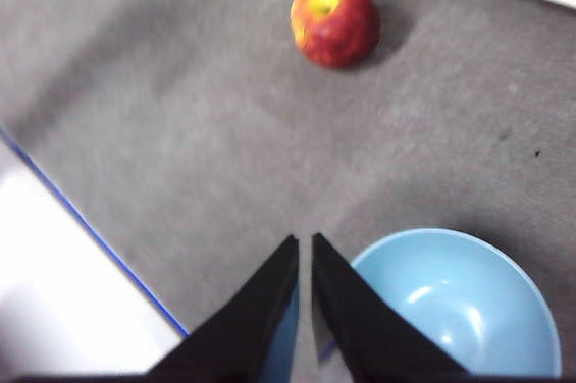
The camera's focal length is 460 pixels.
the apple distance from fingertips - 0.264 meters
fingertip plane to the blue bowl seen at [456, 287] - 0.138 meters
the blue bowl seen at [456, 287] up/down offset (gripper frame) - down 0.125 meters
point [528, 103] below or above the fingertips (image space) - above
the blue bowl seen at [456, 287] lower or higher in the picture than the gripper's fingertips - lower
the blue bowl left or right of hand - right
